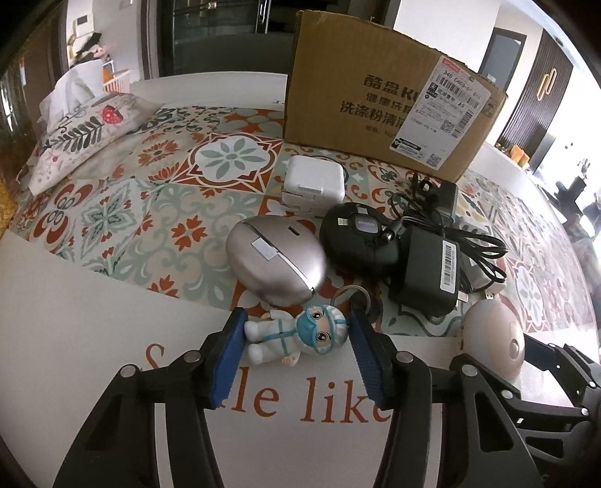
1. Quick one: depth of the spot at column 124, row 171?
7.3 inches
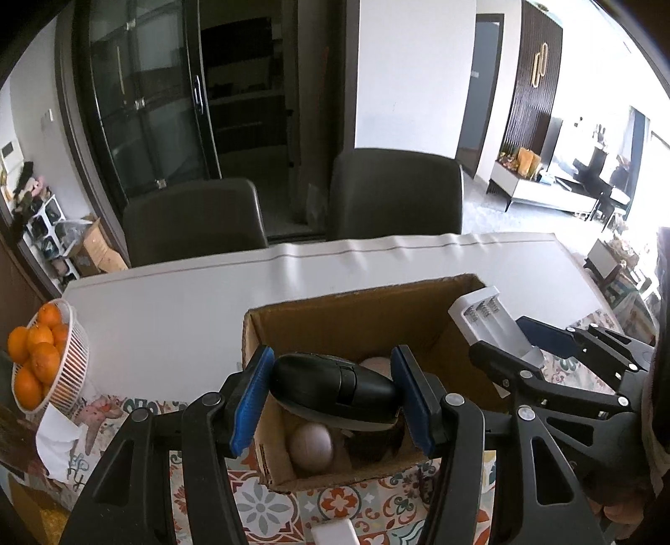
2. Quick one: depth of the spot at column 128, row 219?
18.3 inches
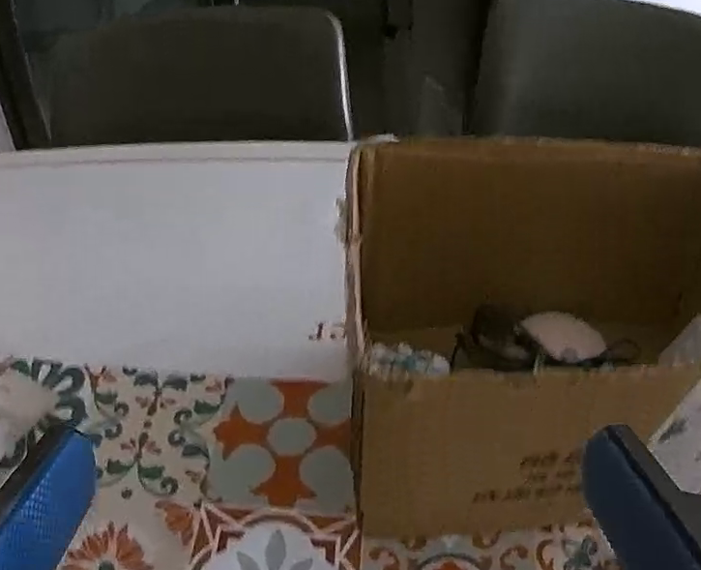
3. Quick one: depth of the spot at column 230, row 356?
15.8 inches
